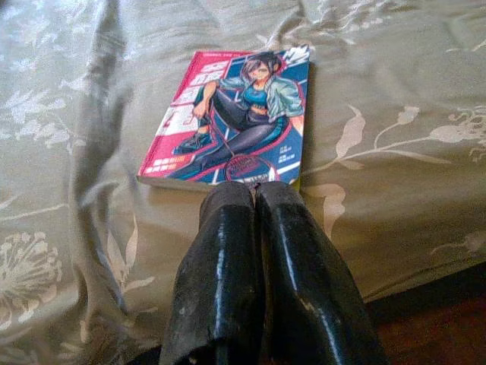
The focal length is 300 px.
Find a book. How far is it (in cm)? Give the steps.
Position in the image: (231, 125)
Endpoints: (161, 122), (304, 115)
Size in the image = sqrt((304 - 161)**2 + (122 - 115)**2) = 143 px
Real size ~ 13.6 cm
Distance = focal length * real size / size in the image = 300 * 13.6 / 143 = 28.5 cm
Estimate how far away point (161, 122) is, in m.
0.29
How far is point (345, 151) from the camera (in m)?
0.26
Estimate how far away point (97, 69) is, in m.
0.37
